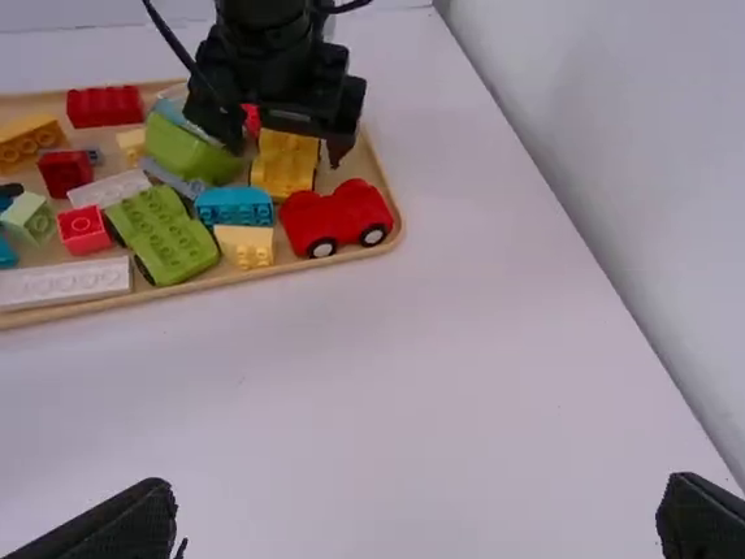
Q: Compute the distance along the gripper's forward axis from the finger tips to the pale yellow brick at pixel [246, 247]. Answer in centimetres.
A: 32.9 cm
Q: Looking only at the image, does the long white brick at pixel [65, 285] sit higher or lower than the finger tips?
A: higher
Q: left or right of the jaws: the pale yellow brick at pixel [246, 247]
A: left
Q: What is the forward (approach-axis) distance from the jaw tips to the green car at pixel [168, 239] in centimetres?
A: 33.4 cm
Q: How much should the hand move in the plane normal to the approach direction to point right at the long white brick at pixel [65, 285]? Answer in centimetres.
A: 27.6 cm to the left, then 7.6 cm down
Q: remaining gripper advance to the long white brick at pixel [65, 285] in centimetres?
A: 29.3 cm
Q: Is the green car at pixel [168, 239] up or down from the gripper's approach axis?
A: down
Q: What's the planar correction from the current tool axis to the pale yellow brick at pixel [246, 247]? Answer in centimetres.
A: 14.3 cm to the left, then 5.7 cm down
